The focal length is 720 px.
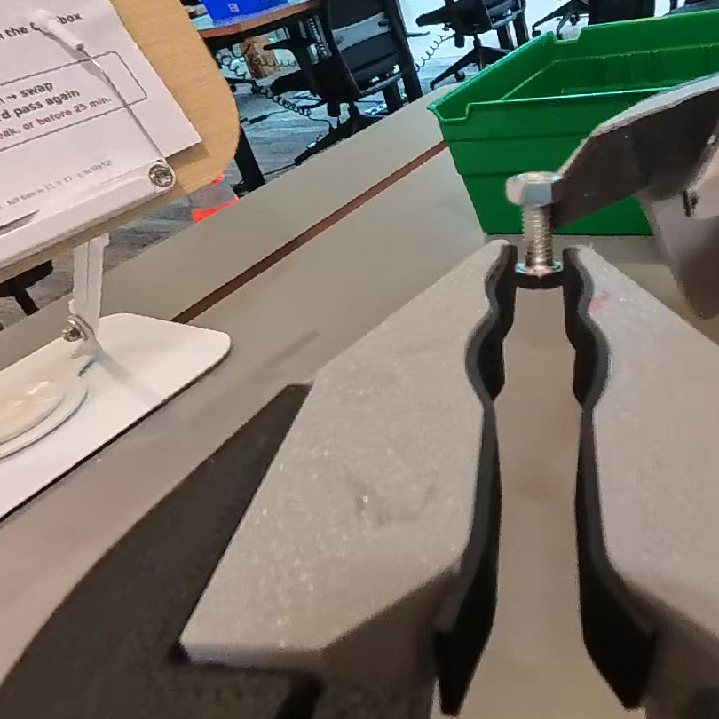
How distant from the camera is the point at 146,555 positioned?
82 mm

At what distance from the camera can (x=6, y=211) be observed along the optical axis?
0.382 metres

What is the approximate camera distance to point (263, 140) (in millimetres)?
4474

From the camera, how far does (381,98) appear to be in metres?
4.168

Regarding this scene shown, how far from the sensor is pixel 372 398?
96mm

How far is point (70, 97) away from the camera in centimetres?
40.2

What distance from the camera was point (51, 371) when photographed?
54.5cm

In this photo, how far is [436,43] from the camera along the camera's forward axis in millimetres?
4786

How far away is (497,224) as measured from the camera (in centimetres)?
51.4

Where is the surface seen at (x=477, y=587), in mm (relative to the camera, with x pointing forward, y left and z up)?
(73, -13, -23)
